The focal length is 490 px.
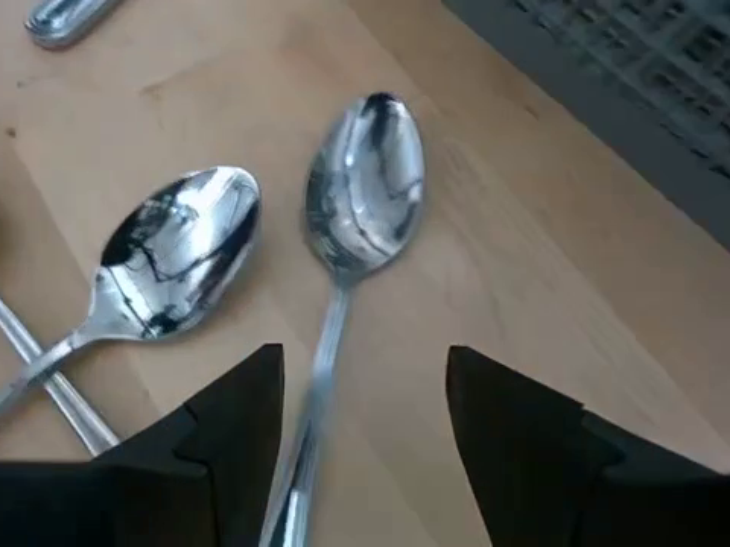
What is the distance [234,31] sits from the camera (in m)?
0.193

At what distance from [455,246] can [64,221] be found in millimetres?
133

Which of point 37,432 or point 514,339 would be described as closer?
point 37,432

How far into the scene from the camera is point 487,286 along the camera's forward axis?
170mm

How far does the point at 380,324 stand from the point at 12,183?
0.440ft

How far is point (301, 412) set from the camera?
0.147 meters

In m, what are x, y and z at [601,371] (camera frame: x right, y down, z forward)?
(0.076, 0.032, 0.166)

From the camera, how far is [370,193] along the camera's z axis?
16.0 cm

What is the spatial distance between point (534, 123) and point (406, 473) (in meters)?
0.139

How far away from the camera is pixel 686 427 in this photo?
16.3 cm

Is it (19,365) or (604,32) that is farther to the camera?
(604,32)

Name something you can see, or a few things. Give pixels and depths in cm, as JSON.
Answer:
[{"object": "basket", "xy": [685, 99], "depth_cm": 17.2}]

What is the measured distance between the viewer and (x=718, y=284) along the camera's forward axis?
7.25 inches

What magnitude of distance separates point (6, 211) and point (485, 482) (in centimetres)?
16.5

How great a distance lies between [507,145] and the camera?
0.192m

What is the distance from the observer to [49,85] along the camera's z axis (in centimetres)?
17.2

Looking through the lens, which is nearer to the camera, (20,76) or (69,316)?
(69,316)

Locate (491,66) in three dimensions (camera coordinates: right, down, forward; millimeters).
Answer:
(51, -85, 206)
